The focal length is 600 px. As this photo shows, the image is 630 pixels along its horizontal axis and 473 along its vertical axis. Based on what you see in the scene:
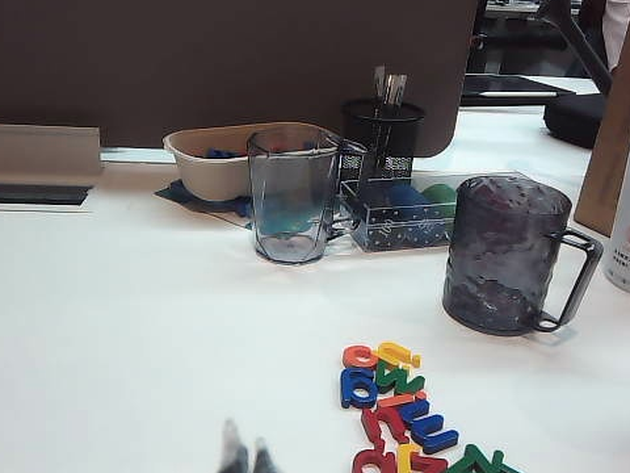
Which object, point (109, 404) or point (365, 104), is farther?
point (365, 104)

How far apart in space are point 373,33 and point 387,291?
12.65 inches

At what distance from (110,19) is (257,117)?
190 millimetres

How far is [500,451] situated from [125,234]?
376 millimetres

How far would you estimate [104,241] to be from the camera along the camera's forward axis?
1.772 ft

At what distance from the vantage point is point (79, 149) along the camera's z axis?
0.670m

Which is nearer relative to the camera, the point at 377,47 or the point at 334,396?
the point at 334,396

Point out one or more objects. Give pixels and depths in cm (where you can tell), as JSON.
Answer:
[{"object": "clear cup", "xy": [292, 196]}, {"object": "grey mug", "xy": [508, 255], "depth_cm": 42.1}, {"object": "pen holder", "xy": [385, 139], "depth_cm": 64.0}]

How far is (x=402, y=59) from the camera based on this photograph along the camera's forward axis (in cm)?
68.1

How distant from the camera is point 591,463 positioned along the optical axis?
33.8 centimetres

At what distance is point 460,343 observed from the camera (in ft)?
1.423

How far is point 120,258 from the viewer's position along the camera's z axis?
0.514m

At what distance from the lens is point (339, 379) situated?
387mm

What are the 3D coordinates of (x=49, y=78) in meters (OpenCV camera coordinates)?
(-0.300, -0.179, 0.671)

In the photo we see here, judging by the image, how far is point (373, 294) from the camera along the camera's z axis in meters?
0.485

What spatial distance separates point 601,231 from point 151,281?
0.448 metres

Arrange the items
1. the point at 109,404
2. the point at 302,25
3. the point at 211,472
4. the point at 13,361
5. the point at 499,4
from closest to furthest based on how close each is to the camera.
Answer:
the point at 211,472, the point at 109,404, the point at 13,361, the point at 302,25, the point at 499,4

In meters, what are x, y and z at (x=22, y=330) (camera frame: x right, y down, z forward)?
(-0.201, 0.064, 0.410)
